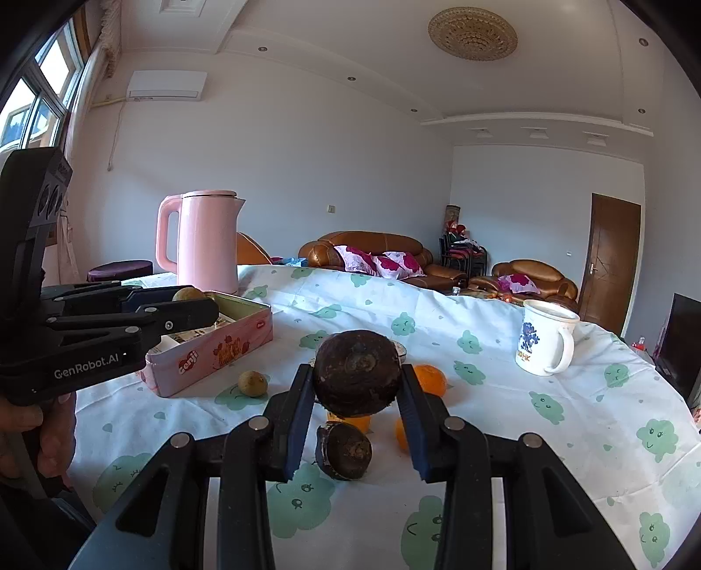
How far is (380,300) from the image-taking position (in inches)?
20.27

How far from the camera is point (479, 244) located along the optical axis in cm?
413.2

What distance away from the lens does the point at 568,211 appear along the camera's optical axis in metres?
2.91

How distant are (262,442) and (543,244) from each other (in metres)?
4.45

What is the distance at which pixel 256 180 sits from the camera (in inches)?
95.01

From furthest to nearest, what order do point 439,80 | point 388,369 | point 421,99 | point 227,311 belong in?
1. point 421,99
2. point 439,80
3. point 227,311
4. point 388,369

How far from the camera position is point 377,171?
333.3cm

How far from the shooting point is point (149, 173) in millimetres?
1707

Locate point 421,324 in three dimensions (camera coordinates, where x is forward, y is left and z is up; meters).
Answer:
(0.471, -0.122, -0.040)

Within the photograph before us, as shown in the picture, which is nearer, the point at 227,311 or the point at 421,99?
the point at 227,311

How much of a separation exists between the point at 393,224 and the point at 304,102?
2086 millimetres

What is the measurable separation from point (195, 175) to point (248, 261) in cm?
144.1

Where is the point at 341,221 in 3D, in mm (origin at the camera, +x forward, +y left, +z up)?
(3189, 154, 986)

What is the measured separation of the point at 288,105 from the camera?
2.32 meters

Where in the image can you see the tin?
[210, 351]

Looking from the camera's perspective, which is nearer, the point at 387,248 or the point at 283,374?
the point at 283,374

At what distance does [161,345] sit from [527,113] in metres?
4.18

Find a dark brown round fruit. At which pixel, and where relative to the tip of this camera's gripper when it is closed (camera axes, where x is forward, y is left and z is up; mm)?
(357, 379), offset (-27, 0, 6)

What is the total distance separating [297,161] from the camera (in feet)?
8.60
